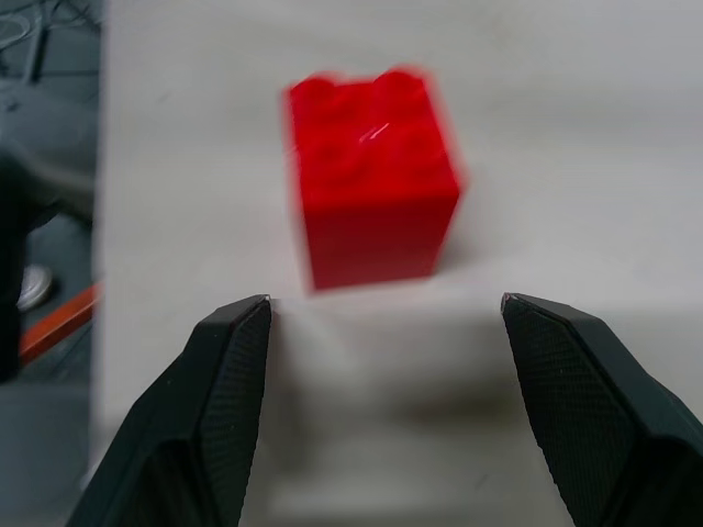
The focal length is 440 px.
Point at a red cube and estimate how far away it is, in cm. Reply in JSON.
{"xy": [377, 170], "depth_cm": 8.0}
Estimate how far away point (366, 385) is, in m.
0.097
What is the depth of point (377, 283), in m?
0.105
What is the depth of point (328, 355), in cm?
10.0
